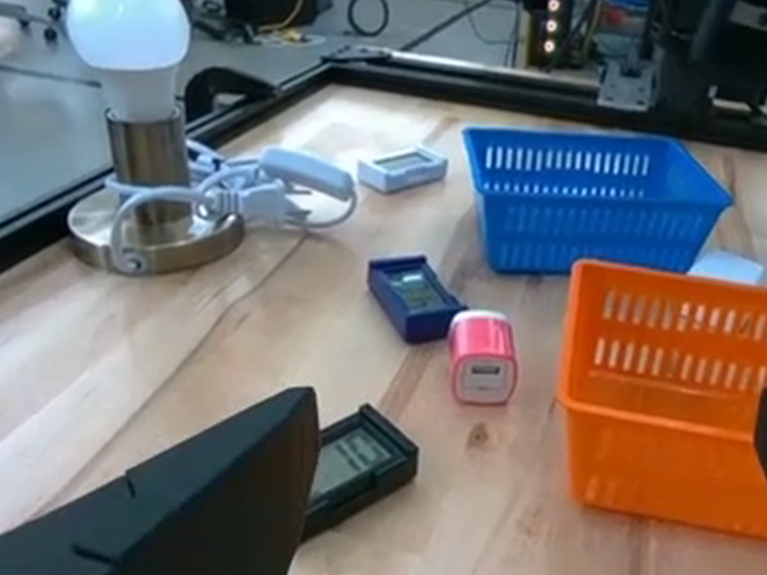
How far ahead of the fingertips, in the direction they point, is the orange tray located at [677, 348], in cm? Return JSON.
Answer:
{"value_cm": 20.3}
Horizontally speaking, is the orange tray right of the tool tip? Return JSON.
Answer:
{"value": true}
